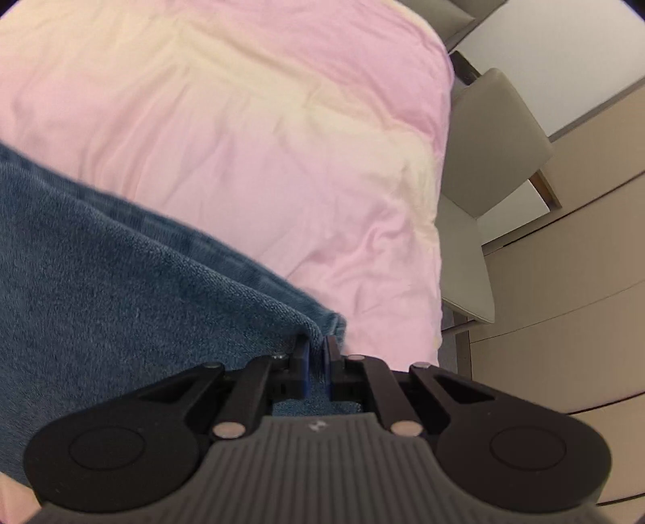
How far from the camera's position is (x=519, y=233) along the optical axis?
3.638 feet

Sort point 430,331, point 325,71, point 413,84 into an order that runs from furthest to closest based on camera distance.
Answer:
point 413,84, point 325,71, point 430,331

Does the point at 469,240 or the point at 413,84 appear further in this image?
the point at 469,240

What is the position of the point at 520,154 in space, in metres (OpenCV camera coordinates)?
(0.580, -0.328, 0.658)

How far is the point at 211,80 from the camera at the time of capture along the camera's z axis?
0.934ft

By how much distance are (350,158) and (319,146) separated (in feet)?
0.131

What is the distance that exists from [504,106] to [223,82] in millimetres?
678

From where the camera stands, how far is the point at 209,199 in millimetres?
240

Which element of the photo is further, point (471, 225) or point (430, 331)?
point (471, 225)

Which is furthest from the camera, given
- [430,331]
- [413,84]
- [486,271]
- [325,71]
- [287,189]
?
[486,271]

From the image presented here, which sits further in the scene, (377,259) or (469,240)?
(469,240)

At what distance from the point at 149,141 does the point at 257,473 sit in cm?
27.9

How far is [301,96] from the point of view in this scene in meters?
0.357

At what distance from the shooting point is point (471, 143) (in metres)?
0.677

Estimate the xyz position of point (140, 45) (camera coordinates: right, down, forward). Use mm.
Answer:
(-216, -276, 239)

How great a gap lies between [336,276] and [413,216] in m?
0.186

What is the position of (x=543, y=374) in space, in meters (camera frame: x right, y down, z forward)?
(0.915, 0.421, 0.891)

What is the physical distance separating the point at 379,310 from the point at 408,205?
0.174 m

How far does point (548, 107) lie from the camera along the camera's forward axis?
83.9cm

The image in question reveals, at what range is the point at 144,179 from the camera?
8.46 inches

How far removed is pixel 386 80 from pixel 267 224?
1.237 feet

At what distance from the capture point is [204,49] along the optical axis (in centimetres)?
28.8

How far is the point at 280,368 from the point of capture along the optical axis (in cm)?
9.3
